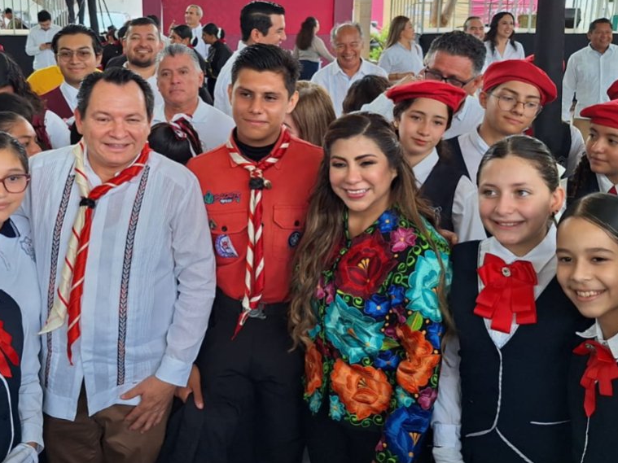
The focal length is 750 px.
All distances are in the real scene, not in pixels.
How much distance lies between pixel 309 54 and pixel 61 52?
3798 millimetres

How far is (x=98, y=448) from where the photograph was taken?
222cm

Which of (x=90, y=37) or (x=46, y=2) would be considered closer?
(x=90, y=37)

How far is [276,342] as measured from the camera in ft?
7.29

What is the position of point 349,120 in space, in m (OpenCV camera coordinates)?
(0.11, -0.31, 2.13)

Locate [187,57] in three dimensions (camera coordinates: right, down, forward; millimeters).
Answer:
(-571, -820, 3490)

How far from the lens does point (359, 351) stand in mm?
2055

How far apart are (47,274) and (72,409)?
40cm

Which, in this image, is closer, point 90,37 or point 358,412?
point 358,412

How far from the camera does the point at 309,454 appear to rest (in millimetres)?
2302

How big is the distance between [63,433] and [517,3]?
13.6m

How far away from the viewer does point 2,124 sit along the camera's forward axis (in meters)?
2.56

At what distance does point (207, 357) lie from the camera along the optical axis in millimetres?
2272

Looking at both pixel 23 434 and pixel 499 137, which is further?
pixel 499 137

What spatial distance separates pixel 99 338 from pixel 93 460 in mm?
388

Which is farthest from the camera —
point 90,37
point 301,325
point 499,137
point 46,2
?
point 46,2

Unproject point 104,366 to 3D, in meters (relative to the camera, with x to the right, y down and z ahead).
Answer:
(-0.59, 0.39, 2.14)

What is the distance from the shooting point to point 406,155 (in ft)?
8.93

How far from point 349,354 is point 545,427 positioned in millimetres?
514

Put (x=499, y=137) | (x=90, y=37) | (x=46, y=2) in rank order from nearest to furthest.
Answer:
(x=499, y=137) → (x=90, y=37) → (x=46, y=2)

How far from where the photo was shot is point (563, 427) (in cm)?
197

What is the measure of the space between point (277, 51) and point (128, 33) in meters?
2.31

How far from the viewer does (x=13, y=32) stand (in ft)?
36.9
